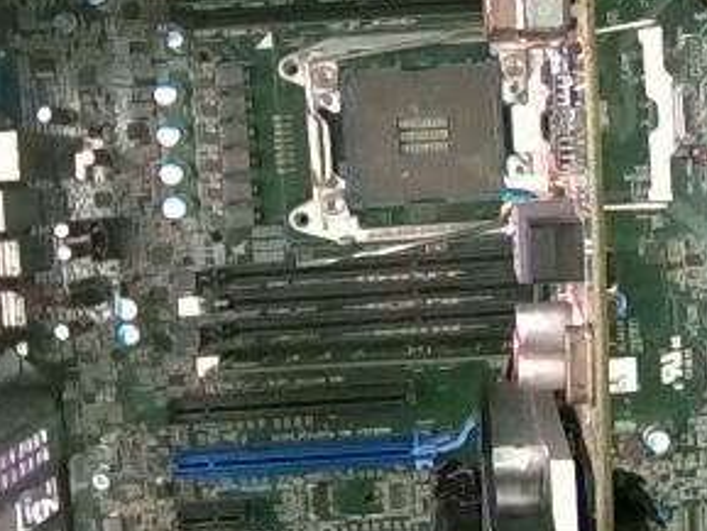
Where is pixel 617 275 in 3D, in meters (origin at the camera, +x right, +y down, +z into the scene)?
(0.099, 0.004, 0.351)

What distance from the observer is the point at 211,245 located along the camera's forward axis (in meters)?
0.37

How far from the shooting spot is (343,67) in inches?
13.94

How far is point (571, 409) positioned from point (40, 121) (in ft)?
0.93

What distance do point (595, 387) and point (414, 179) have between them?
0.23 meters

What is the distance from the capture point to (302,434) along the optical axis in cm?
37.0

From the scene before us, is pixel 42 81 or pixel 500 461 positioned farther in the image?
pixel 42 81

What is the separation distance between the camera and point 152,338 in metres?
0.38

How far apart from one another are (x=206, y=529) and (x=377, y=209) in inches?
5.36

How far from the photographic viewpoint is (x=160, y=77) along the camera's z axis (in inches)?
14.34

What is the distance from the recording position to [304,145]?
1.181 ft

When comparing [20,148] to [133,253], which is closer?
[20,148]

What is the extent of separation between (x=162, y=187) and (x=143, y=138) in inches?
0.76

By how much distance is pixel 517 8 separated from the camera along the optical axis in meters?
0.12

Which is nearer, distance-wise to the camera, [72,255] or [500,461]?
[500,461]

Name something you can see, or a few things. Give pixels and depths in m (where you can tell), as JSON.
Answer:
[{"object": "processor socket", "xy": [414, 145], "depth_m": 0.354}, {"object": "gpu", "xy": [593, 231]}]

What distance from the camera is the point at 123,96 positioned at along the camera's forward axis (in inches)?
14.45

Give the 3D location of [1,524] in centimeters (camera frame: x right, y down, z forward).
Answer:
(-11.3, 8.4, 33.6)
